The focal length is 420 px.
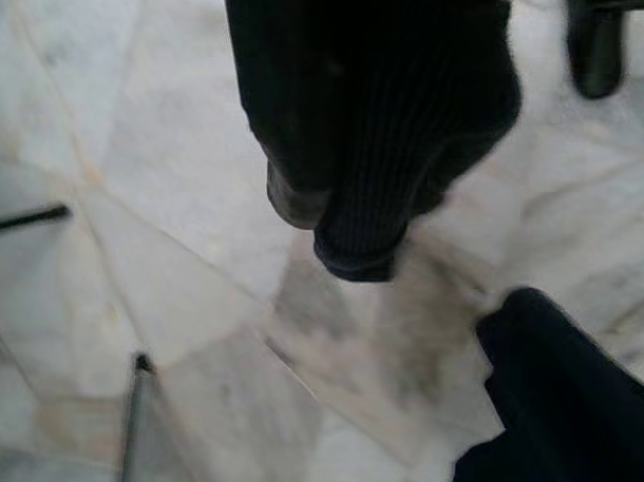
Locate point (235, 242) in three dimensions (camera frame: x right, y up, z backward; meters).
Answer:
(-0.131, -0.001, -0.649)

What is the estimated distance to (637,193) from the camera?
0.582m

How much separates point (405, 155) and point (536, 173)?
0.605m

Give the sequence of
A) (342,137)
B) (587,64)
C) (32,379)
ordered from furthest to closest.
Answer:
(32,379)
(587,64)
(342,137)

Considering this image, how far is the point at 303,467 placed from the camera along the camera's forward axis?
71.0 centimetres

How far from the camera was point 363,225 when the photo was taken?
72 mm

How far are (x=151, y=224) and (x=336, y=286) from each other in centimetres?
30.3

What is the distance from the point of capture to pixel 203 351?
690mm

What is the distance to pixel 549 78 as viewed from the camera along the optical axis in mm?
563

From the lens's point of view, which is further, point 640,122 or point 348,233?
point 640,122

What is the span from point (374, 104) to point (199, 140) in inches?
24.48

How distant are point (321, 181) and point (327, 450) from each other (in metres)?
0.726

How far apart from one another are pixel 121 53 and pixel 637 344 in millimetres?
875

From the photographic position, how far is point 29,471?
81.3cm

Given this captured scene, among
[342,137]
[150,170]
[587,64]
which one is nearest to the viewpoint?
[342,137]

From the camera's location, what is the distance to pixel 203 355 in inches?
27.21

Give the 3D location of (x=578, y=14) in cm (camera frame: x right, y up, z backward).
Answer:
(32.0, 28.4, -53.1)

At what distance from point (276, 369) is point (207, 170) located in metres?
0.329

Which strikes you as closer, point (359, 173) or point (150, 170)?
point (359, 173)

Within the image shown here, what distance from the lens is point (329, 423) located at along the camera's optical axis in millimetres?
687

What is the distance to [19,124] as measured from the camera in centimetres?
67.1

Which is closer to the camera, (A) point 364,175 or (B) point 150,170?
(A) point 364,175

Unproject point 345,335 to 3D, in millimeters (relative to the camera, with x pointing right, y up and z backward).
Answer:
(37, -146, -654)
